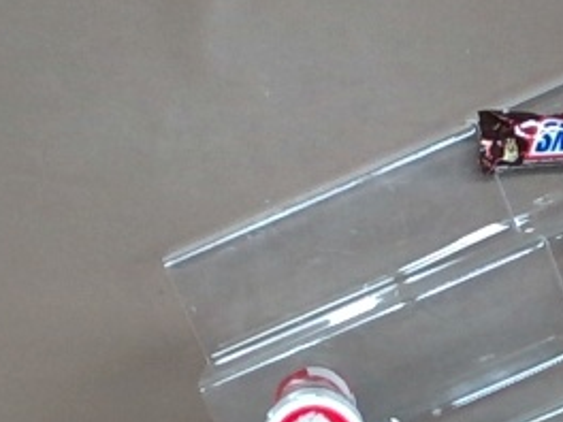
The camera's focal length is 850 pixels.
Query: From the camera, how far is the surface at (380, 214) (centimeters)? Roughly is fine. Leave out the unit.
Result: 58
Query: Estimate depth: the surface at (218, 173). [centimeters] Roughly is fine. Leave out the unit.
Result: 58
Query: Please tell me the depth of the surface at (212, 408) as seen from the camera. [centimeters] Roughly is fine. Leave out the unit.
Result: 57
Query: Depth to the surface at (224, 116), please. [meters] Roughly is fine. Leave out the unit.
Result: 0.58
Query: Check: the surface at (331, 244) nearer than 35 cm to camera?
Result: No
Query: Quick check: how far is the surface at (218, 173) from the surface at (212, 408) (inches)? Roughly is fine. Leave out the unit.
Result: 6
